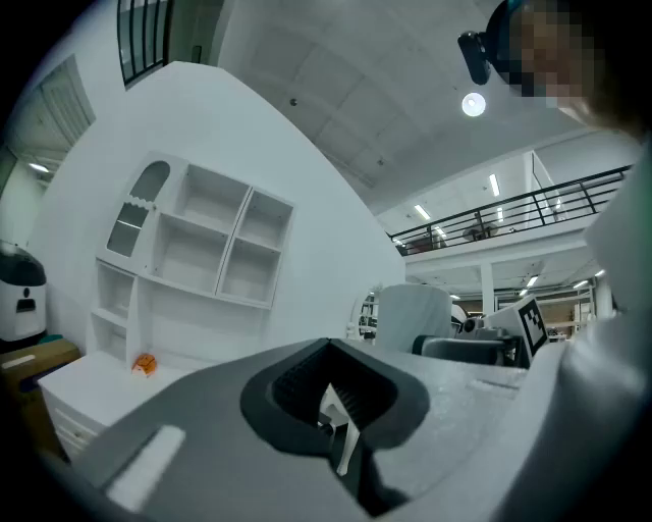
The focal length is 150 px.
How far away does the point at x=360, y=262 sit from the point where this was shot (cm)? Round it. 148 centimetres, roughly.
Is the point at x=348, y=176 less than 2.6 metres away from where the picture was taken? no
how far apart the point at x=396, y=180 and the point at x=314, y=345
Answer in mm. It's about 5092 millimetres.
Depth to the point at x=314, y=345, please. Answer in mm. 98 millimetres.
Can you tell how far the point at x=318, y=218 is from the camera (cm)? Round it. That's 129 centimetres.
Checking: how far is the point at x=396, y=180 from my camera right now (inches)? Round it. 159 inches from the camera.
